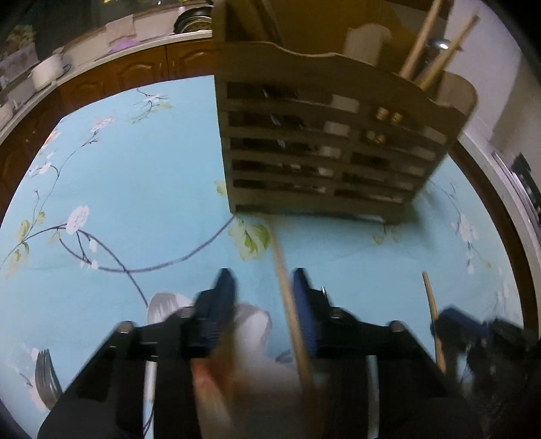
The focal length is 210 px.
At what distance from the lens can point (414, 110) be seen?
0.238ft

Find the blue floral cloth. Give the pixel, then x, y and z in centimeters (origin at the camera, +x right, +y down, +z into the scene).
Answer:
(135,168), at (-12.2, -5.2, 17.3)

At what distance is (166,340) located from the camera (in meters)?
0.06

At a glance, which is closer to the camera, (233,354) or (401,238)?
(233,354)

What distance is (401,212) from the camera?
147 mm

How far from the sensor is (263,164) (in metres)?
0.12

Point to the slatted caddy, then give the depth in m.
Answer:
[321, 152], 0.106 m

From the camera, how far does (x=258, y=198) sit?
0.14m

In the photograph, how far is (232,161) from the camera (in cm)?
11.6

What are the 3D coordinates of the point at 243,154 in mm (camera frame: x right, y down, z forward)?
(-9, -37, 110)

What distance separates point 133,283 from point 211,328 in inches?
2.91

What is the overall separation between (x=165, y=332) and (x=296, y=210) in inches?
4.81

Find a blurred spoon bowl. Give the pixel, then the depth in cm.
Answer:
(166,304), 11.2 cm

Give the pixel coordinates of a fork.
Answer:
(46, 375)

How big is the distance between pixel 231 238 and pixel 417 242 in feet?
0.53

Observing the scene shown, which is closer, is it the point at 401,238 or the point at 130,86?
the point at 401,238

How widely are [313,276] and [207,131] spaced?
0.599 feet

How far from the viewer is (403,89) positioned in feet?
0.21

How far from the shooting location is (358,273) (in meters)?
0.13

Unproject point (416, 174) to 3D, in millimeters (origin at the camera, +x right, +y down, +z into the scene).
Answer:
(106, -32, 110)

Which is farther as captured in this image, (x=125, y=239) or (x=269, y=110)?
(x=125, y=239)
